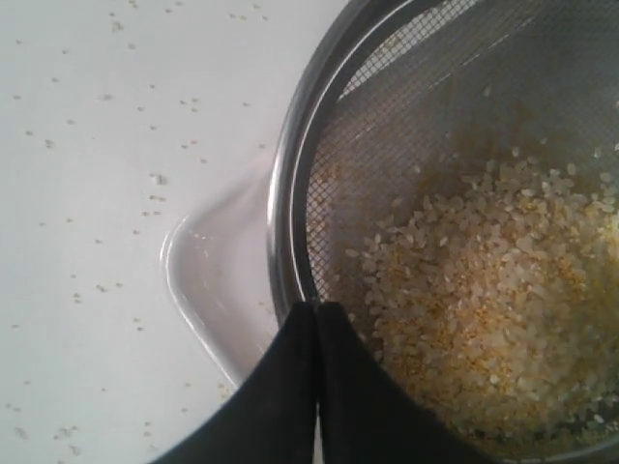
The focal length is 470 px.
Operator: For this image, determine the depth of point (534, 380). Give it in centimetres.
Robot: Point (534, 380) sits 18.0 cm from the camera.
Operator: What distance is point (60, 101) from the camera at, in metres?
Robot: Measured from the camera, point (60, 101) is 0.194 m away.
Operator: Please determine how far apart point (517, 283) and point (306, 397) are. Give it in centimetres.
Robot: Measured point to point, point (517, 283) and point (306, 397) are 12.8 cm apart.
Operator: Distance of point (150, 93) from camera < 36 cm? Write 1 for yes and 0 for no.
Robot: 1
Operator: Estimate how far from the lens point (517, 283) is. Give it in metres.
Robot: The distance from the camera to point (517, 283) is 0.179 m.
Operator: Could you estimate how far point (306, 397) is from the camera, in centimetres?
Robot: The distance between the lens and point (306, 397) is 7.8 cm.
